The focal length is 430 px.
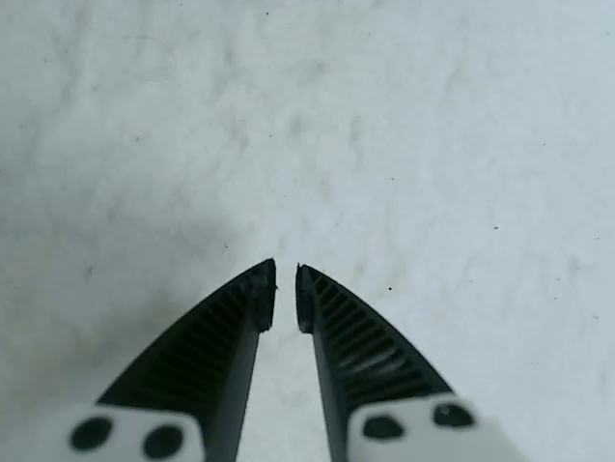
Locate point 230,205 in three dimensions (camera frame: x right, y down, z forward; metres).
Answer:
(-0.027, -0.009, 0.153)

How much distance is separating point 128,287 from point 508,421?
16.3cm

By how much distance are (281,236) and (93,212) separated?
0.062m

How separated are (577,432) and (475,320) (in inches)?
3.13

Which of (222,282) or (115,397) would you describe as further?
(222,282)

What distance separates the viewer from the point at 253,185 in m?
0.158

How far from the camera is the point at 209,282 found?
14.8cm

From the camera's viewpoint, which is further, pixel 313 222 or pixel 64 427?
pixel 313 222

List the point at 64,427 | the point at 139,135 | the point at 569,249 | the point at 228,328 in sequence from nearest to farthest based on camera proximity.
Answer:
the point at 64,427, the point at 228,328, the point at 139,135, the point at 569,249

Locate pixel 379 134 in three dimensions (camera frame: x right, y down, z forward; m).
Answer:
(0.030, -0.040, 0.182)

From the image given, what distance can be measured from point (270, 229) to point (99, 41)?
84 mm

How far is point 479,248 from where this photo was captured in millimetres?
194

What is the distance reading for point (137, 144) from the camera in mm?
145

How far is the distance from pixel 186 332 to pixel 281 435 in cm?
6.9

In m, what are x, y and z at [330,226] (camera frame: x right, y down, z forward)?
(0.009, -0.002, 0.167)

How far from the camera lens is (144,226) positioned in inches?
5.58

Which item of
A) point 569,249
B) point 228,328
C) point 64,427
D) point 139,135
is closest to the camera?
point 64,427

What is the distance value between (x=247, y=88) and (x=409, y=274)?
9.7 centimetres

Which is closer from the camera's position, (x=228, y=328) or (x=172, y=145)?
(x=228, y=328)

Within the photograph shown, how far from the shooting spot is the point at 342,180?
17.1cm

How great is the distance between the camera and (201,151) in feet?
0.501

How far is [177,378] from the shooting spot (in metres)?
0.089

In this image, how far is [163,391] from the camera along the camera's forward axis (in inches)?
3.37
